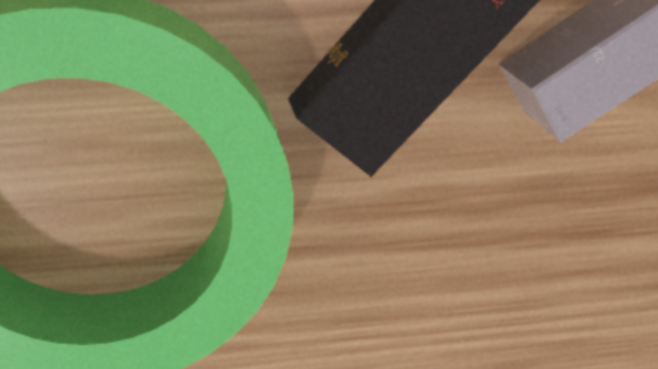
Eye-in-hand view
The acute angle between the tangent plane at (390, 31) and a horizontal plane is 1 deg.
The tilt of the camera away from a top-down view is 29 deg.
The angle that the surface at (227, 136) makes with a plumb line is 90 deg.
